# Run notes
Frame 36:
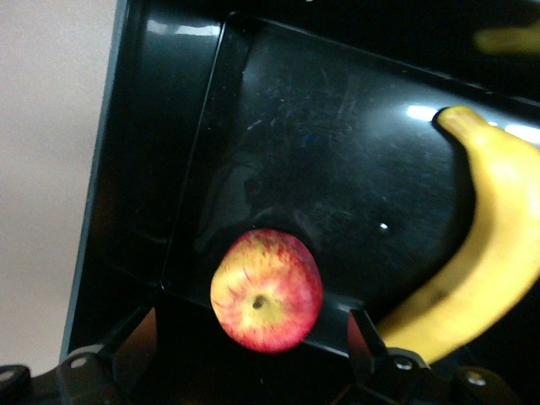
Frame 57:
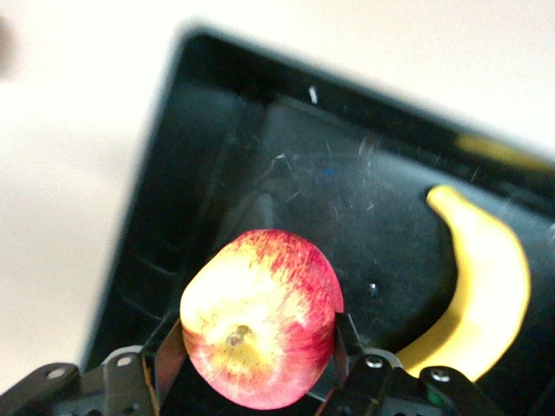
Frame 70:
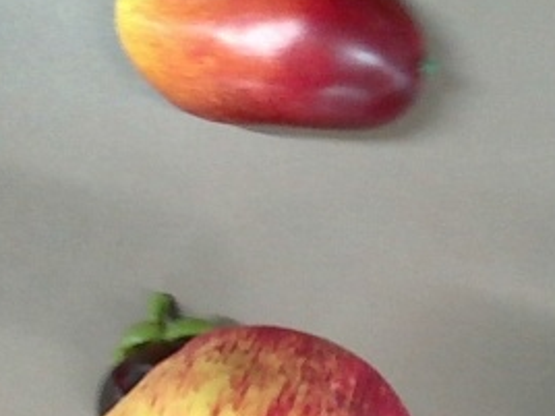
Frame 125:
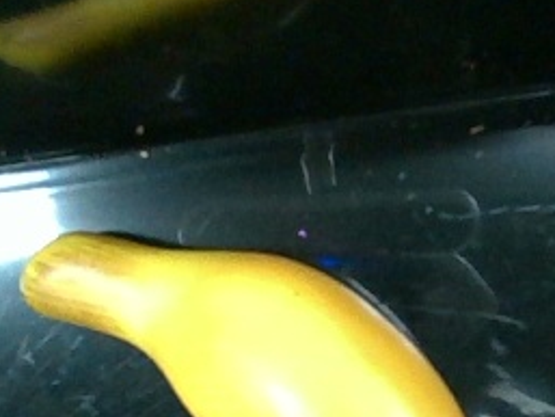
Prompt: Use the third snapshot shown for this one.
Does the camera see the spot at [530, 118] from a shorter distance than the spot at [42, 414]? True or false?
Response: True

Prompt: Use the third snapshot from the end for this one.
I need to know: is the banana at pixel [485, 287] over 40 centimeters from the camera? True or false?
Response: False

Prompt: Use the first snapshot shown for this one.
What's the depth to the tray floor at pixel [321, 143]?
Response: 23 centimeters

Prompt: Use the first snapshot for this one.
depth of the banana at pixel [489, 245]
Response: 20 centimeters

